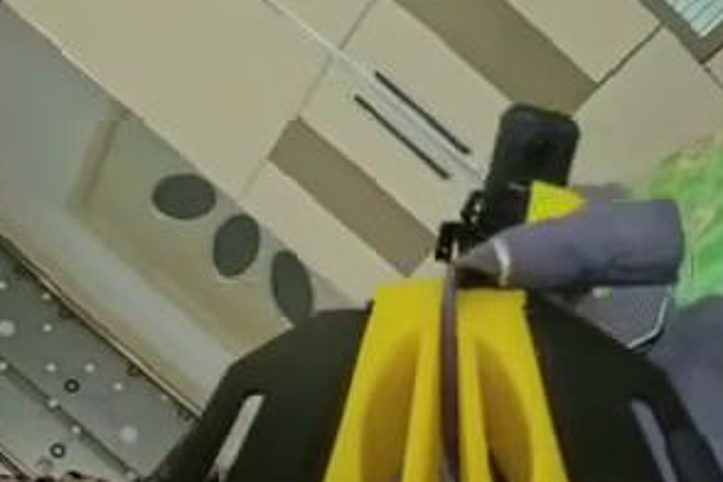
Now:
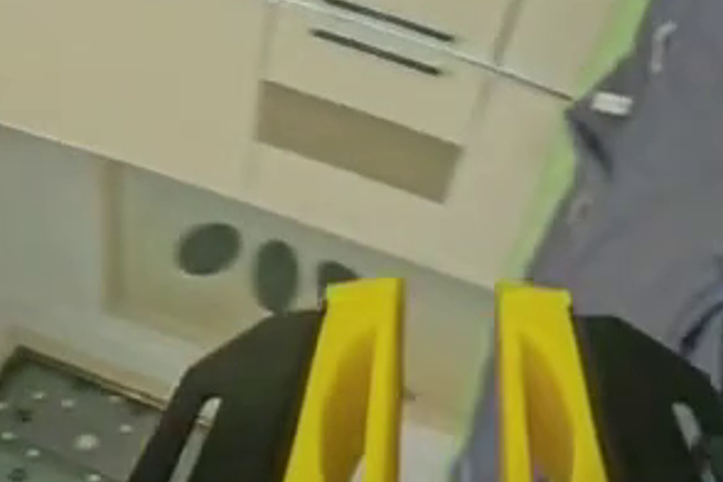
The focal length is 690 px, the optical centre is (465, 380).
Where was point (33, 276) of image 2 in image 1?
[0, 155]
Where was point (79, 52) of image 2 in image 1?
[140, 14]
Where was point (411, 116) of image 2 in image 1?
[411, 202]
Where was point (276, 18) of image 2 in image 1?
[329, 69]
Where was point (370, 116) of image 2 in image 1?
[376, 182]
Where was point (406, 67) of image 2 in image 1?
[423, 162]
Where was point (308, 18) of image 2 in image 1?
[356, 83]
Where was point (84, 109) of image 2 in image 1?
[124, 63]
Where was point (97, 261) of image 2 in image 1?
[67, 167]
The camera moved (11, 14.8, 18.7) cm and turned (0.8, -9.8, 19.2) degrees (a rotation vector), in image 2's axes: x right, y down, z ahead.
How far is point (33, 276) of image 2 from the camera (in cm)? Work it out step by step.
In image 1: (0, 155)
Lens distortion: too large to triangulate
Estimated depth ≈ 251.4 cm
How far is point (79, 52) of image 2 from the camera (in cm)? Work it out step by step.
In image 1: (140, 14)
Lens distortion: too large to triangulate
Estimated depth ≈ 121.2 cm
